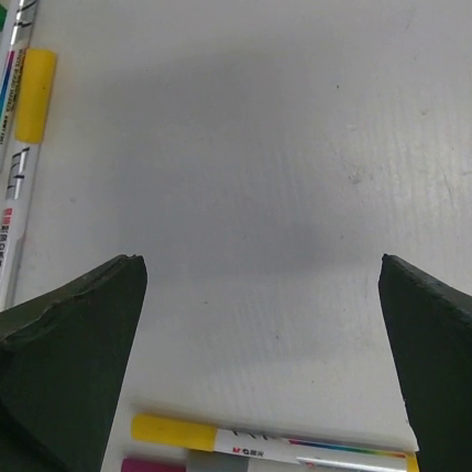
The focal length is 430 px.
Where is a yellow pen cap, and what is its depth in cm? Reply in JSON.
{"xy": [40, 62], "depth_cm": 18.8}
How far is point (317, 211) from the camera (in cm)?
19.7
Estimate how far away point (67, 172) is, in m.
0.203
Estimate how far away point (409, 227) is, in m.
0.195
